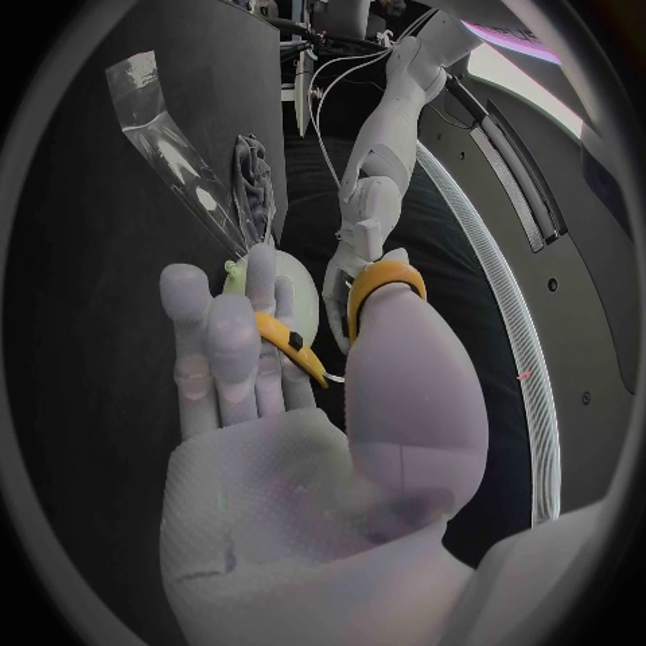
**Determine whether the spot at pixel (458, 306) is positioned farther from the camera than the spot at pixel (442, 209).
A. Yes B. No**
B

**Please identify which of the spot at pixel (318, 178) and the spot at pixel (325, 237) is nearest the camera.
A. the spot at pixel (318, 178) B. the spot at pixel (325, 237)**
B

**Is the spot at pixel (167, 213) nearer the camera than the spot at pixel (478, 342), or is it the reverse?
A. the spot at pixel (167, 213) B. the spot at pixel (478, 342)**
A

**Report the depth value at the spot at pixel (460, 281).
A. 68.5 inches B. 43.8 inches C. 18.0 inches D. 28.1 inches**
B

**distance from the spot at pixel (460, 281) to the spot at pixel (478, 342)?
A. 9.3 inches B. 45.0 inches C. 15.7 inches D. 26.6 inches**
C

